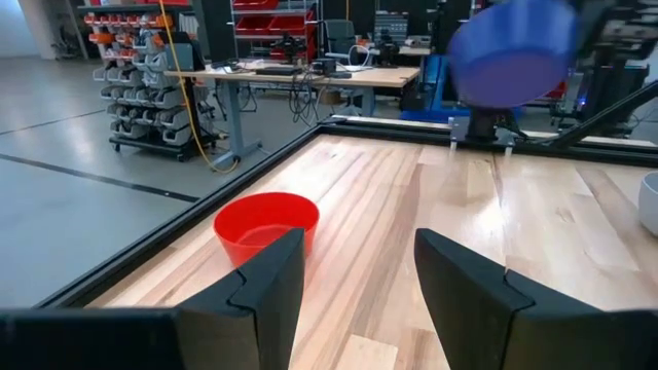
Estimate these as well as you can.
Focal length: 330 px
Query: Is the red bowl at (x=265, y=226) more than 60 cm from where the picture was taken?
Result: nope
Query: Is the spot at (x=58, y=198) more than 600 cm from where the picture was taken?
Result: nope
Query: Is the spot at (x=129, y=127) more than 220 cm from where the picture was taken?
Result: yep
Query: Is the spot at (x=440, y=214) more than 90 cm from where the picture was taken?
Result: nope
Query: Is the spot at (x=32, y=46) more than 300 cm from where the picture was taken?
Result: yep
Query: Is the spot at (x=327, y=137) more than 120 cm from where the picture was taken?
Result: nope
